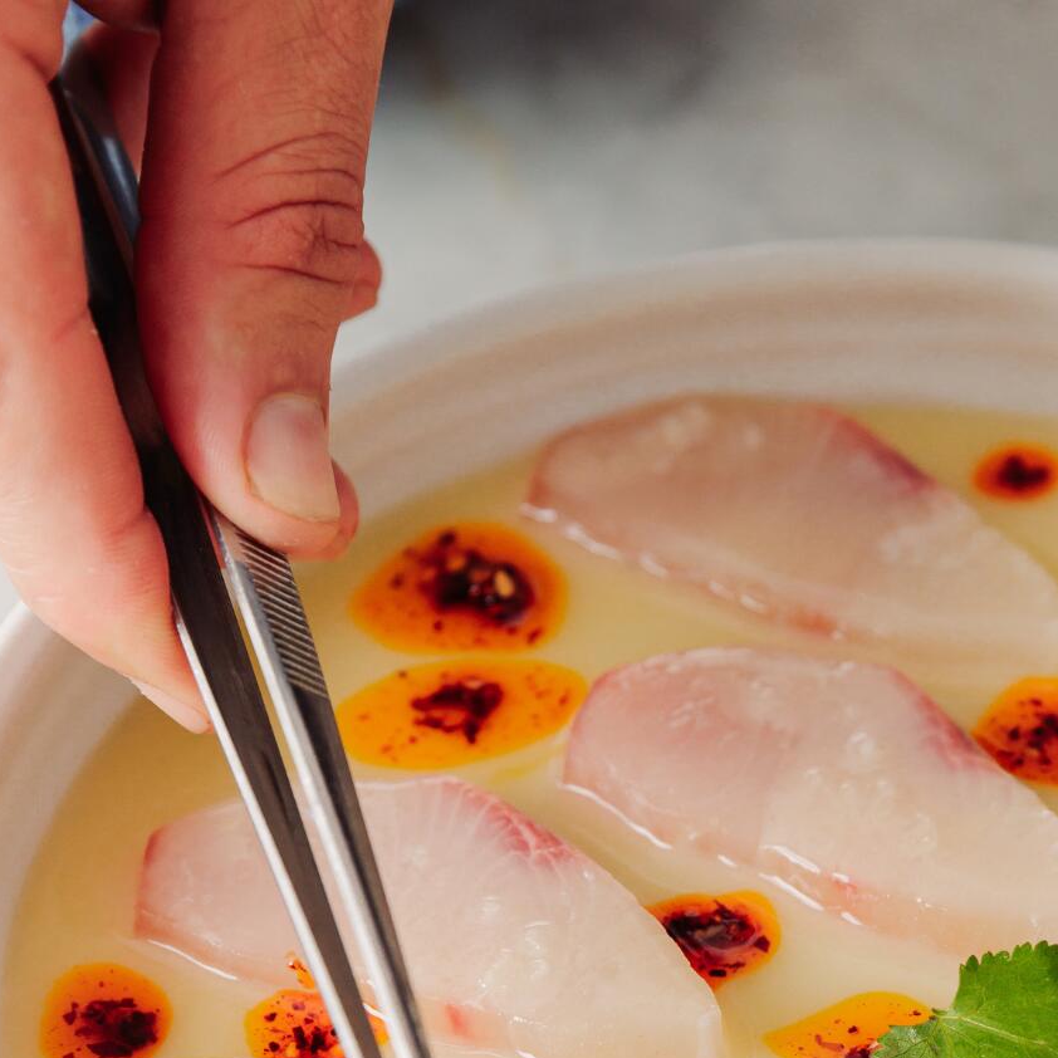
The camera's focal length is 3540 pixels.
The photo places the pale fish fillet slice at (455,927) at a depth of 35.9 centimetres.
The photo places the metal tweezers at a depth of 35.6 centimetres.
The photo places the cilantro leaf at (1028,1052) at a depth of 34.0 centimetres.
